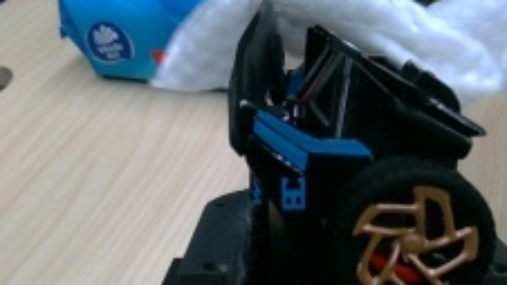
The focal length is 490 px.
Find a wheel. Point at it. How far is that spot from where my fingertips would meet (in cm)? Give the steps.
Where the fingertips would meet: at (331, 230), depth ≈ 11.4 cm
Wheel: at (413, 223), depth ≈ 7.3 cm
Ahead = object depth - fingertip depth = 7.3 - 11.4 = -4.1 cm
Right of the fingertips ≈ 0.9 cm
Down from the fingertips ≈ -0.4 cm
Straight-line distance = sqrt(ahead^2 + right^2 + down^2) = sqrt((-4.1)^2 + 0.9^2 + (-0.4)^2) = 4.2 cm
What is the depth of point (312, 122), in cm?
8.2
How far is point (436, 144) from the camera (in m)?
0.077
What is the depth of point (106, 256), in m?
0.240
